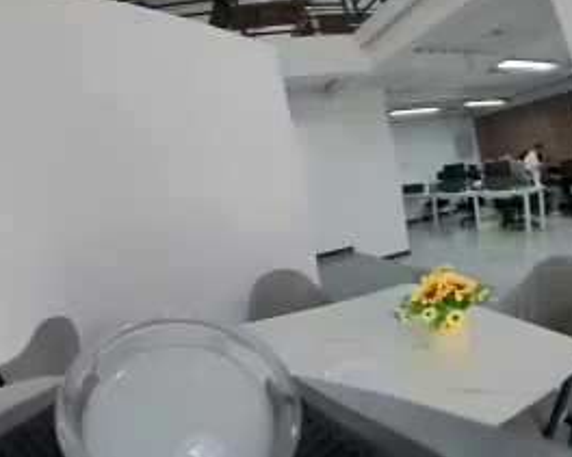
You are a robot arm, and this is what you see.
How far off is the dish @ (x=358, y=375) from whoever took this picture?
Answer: 0.72 meters
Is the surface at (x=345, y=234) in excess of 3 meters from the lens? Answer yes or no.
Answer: yes
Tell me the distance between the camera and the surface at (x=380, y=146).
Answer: 4.98 meters
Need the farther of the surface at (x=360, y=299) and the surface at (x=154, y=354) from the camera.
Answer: the surface at (x=360, y=299)
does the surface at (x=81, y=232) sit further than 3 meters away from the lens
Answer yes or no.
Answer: no
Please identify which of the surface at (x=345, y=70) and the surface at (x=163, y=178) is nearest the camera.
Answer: the surface at (x=163, y=178)
